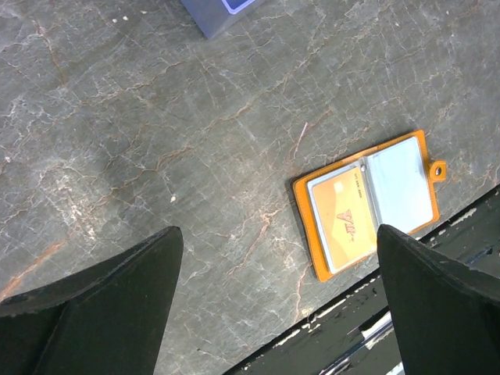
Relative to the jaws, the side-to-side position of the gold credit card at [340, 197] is 5.6cm to the right.
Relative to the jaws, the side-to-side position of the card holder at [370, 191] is 8.9cm to the right.
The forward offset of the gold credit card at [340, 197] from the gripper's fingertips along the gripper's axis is 11.2cm.
